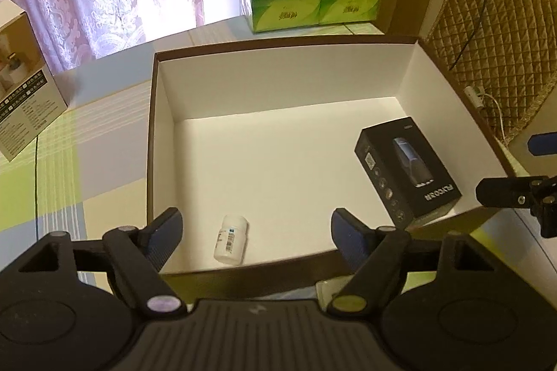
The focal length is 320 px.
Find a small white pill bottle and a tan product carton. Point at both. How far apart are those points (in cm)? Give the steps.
Small white pill bottle: at (231, 239), depth ~ 30.4 cm
Tan product carton: at (3, 80), depth ~ 32.5 cm
Difference across the image ~ 36.6 cm
Depth difference = 32.5 - 30.4 = 2.1 cm
Total distance = sqrt(difference across the image**2 + depth difference**2) = sqrt(36.6**2 + 2.1**2) = 36.7 cm
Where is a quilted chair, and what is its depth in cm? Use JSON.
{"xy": [510, 44], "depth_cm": 59.6}
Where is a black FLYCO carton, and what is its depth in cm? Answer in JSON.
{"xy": [406, 173], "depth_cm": 32.4}
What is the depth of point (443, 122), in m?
0.340
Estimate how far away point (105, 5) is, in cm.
118.3
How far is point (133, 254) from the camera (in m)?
0.083
